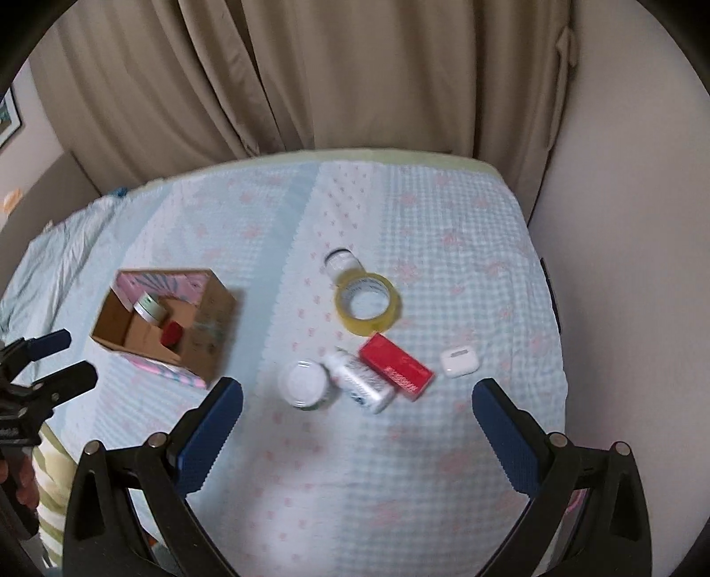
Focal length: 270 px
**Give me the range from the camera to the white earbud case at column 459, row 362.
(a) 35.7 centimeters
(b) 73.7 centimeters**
(a)

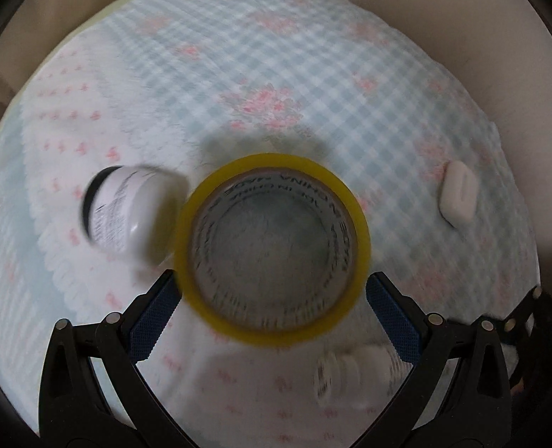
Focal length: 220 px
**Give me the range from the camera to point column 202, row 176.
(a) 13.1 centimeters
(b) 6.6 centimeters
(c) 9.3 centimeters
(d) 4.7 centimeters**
(a)

